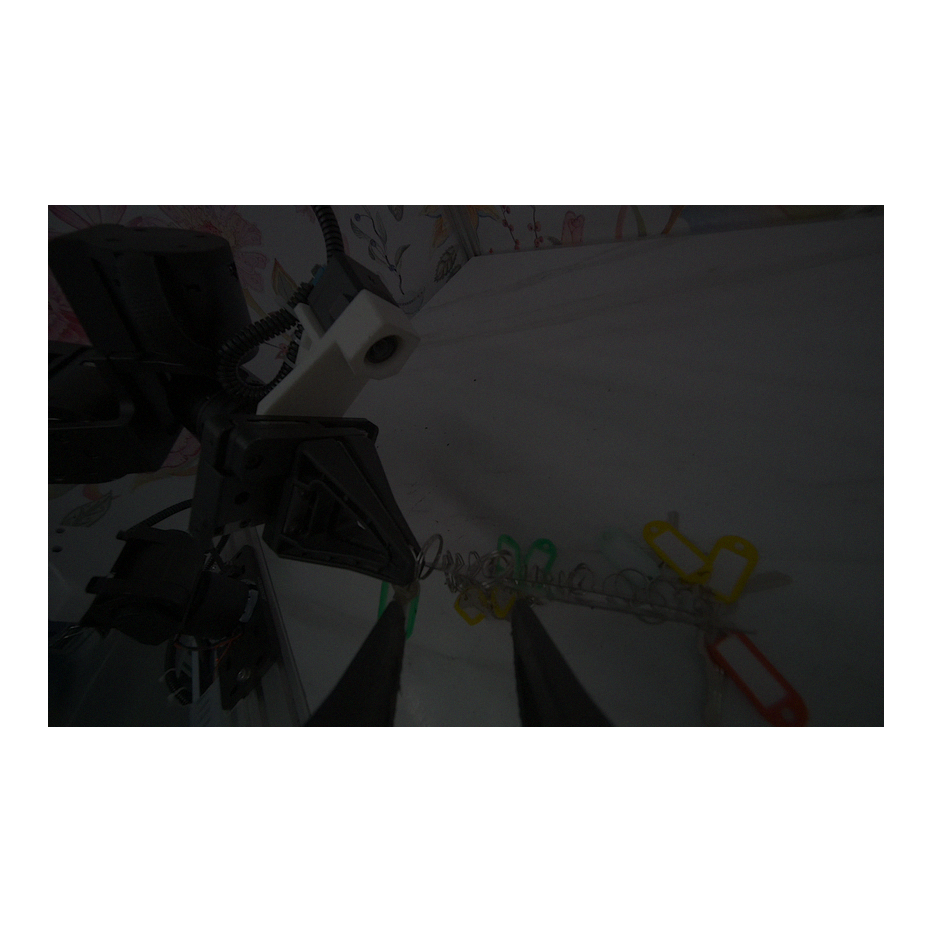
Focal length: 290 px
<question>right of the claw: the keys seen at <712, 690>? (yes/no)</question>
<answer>yes</answer>
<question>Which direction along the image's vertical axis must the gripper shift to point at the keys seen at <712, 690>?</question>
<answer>In the camera picture, the vertical way to aim at the keys seen at <712, 690> is down.</answer>
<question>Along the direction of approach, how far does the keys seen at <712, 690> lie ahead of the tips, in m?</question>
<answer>To be level with the keys seen at <712, 690>, the gripper must still advance 0.031 m.</answer>
